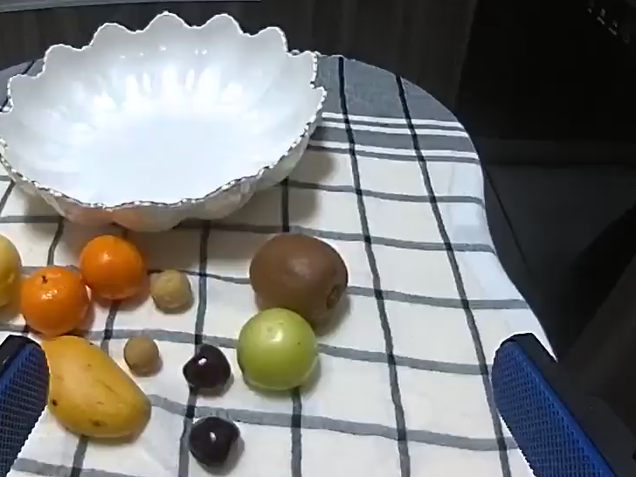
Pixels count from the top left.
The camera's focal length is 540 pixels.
Would sliding the green round fruit at (278,354) leftward in the image start closing the horizontal gap to the small tan round fruit at (171,291)?
yes
Sweeping the green round fruit at (278,354) closer to the small tan round fruit at (171,291): fingers go on which side of the green round fruit at (278,354), right or left, in the camera view?
right
If the white scalloped ceramic bowl at (166,121) swapped spots with whatever lies at the centre of the frame, would the centre item head right or left?
left
